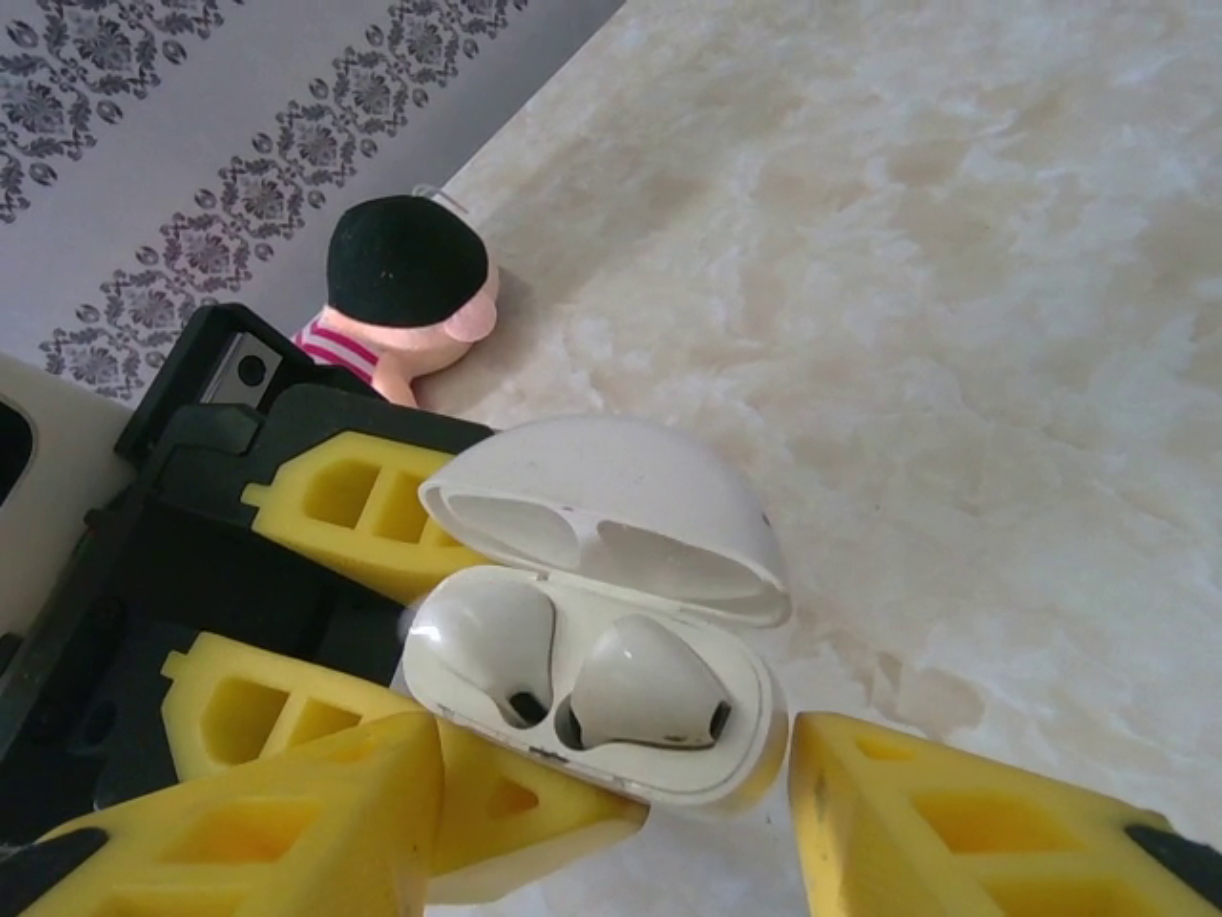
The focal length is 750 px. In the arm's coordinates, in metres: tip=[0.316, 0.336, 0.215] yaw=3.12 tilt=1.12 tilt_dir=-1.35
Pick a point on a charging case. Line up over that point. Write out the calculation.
Charging case: pixel (659, 768)
Going straight down, the gripper lands at: (616, 750)
Offset right in the image ≈ 0.009 m
Offset up in the image ≈ -0.006 m
Image right, in the arm's axes = (cos(yaw), sin(yaw)) = (cos(3.12), sin(3.12)) = (-1.000, 0.022)
Image up, in the arm's axes = (-sin(yaw), cos(yaw)) = (-0.022, -1.000)
Move = offset right · image right + offset up · image up = 0.009 · (-1.000, 0.022) + (-0.006) · (-0.022, -1.000) = (-0.009, 0.006) m
New position = tip + move = (0.316, 0.336) + (-0.009, 0.006) = (0.307, 0.342) m
Distance to move = √((-0.009)² + 0.006²) = 0.011 m
Lined up before moving (within 0.02 m)? 0.011 < 0.02, so yes
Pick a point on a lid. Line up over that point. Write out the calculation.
Lid: pixel (611, 507)
Going straight down, the gripper lands at: (616, 750)
Offset right in the image ≈ 0.012 m
Offset up in the image ≈ 0.018 m
Image right, in the arm's axes = (cos(yaw), sin(yaw)) = (cos(3.12), sin(3.12)) = (-1.000, 0.022)
Image up, in the arm's axes = (-sin(yaw), cos(yaw)) = (-0.022, -1.000)
Move = offset right · image right + offset up · image up = 0.012 · (-1.000, 0.022) + 0.018 · (-0.022, -1.000) = (-0.012, -0.018) m
New position = tip + move = (0.316, 0.336) + (-0.012, -0.018) = (0.304, 0.318) m
Distance to move = √((-0.012)² + (-0.018)²) = 0.022 m
Lined up before moving (within 0.02 m)? 0.022 ≥ 0.02, so no
